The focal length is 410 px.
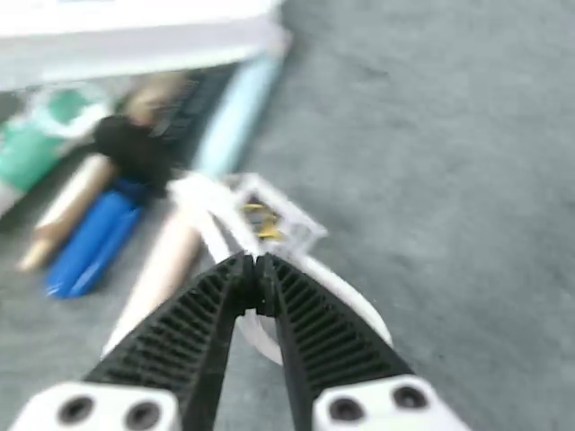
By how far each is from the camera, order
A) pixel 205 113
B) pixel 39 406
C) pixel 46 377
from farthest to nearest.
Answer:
pixel 205 113 → pixel 46 377 → pixel 39 406

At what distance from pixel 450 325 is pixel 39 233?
14.6 centimetres

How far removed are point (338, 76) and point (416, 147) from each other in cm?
4.2

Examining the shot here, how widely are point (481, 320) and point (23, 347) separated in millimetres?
157

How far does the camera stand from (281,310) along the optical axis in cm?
10.4

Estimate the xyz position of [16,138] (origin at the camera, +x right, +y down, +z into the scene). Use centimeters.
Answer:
(-8.8, -2.4, 13.5)

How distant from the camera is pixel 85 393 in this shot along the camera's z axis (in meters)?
0.075

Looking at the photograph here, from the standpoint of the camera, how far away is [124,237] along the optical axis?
0.144m

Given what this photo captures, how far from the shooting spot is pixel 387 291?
0.147 m

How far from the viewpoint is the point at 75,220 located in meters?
0.143

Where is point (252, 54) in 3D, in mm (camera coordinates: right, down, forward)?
(-11, -58, 152)

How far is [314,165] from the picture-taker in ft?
0.509

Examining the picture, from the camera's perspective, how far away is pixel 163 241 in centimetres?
13.9

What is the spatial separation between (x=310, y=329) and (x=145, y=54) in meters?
0.108

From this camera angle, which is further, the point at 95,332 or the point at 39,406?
the point at 95,332

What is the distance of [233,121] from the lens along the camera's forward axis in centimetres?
14.9

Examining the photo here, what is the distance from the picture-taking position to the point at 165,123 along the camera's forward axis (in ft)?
0.499

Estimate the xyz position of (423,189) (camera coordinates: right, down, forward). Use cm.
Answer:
(5.3, -0.8, 15.4)

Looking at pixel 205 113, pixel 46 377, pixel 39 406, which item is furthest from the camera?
pixel 205 113

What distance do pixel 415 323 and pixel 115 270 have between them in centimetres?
10.7

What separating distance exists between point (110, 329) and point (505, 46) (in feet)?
0.609

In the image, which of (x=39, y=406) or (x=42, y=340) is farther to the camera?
(x=42, y=340)
